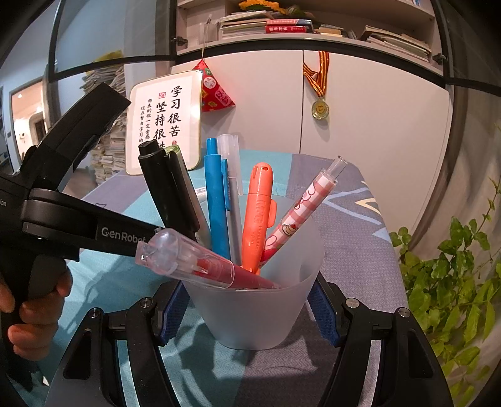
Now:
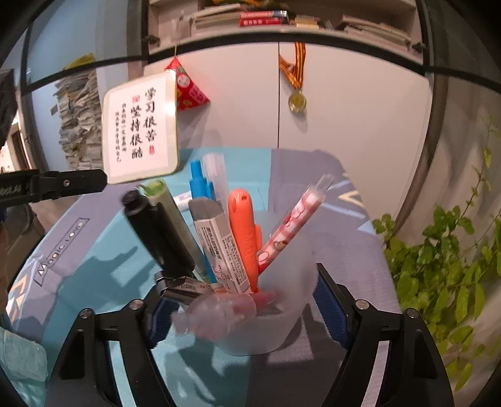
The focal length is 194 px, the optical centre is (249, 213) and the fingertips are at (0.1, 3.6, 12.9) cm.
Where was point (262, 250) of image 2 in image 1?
[271, 233]
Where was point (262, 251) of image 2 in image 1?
[271, 235]
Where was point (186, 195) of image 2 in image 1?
[203, 189]
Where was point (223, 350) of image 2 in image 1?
[223, 343]
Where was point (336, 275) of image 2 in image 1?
[347, 277]
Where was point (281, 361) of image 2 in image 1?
[279, 360]
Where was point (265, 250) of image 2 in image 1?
[273, 234]
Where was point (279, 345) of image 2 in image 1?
[280, 342]
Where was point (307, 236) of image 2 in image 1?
[321, 236]
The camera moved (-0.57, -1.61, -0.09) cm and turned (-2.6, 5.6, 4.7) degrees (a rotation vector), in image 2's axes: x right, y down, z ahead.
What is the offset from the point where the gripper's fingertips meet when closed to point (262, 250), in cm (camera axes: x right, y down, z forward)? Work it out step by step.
In image 1: (271, 233)
Lens distortion: small
With the camera's turn undone = (271, 233) rotated by (2.6, -5.6, -4.7) degrees = (253, 223)
Shift in y = 223 - 250 = -27 px
Pixels from centre = 223 - 213 = 10 px
Depth = (focal length · move down - pixels from centre · move ahead) / shift = (194 · (-1.61) - 10 · (-0.09)) / (-27) = (-312.34 - (-0.9)) / (-27) = -311.44 / (-27) = 11.5 cm
Right of the camera = (x - centre x) · depth / focal length = (262 - 249) · 11.5 / 194 = 0.8 cm
Down from the camera = (y - centre y) · depth / focal length = (250 - 213) · 11.5 / 194 = 2.2 cm
Offset = (right, down, depth) - fingertips = (0.8, 2.2, 11.5) - (0.1, 3.6, 12.9) = (0.7, -1.4, -1.4) cm
If I closed now, would that point be between the fingertips? maybe
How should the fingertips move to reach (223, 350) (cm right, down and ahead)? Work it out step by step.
In image 1: (223, 343)
Lens distortion: too large to triangulate
Estimated depth ≈ 12.2 cm
Right of the camera ≈ -2.0 cm
Down from the camera ≈ 10.6 cm
Offset = (right, down, depth) - fingertips = (-2.0, 10.6, 12.2) - (0.1, 3.6, 12.9) = (-2.1, 7.0, -0.7) cm
If I closed now, would that point be between the fingertips? no
